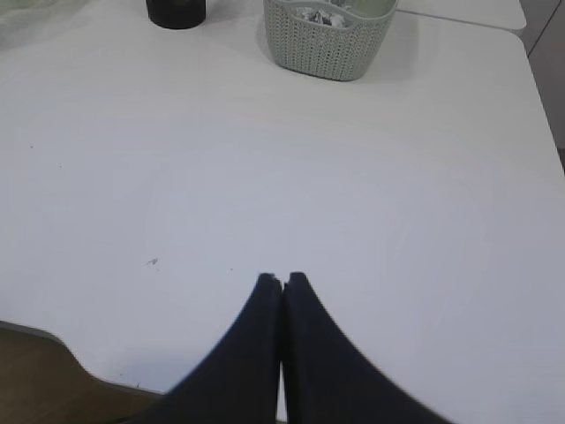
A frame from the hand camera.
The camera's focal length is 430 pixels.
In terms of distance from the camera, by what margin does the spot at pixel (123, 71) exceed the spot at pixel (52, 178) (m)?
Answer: My estimate is 0.107 m.
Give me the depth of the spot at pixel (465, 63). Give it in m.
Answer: 0.591 m.
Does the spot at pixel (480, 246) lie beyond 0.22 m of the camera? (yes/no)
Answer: yes
